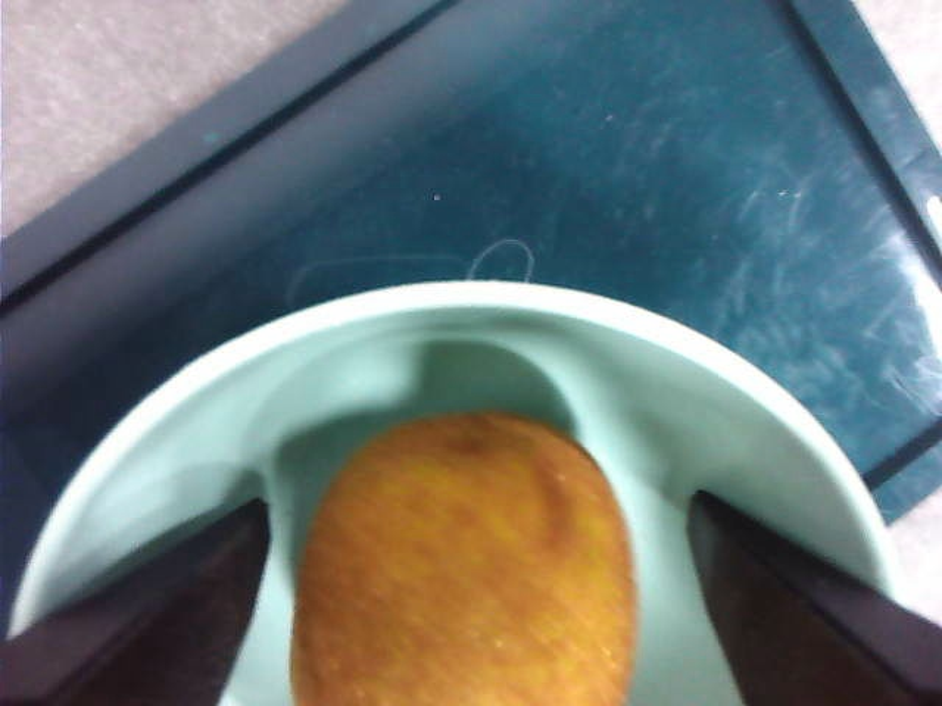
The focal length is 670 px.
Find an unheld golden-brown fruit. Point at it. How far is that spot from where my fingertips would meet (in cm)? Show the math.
Where the fingertips would meet: at (487, 514), depth ≈ 12.3 cm
Unheld golden-brown fruit: at (465, 577), depth ≈ 9.6 cm
Forward = object depth − fingertip depth = 9.6 − 12.3 = -2.7 cm
Right of the fingertips ≈ -0.3 cm
Down from the fingertips ≈ 0.3 cm
Distance = √(forward² + right² + down²) = √((-2.7)² + (-0.3)² + 0.3²) = 2.7 cm
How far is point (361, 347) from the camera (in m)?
0.123
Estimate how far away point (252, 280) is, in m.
0.144
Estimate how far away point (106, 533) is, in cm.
9.1
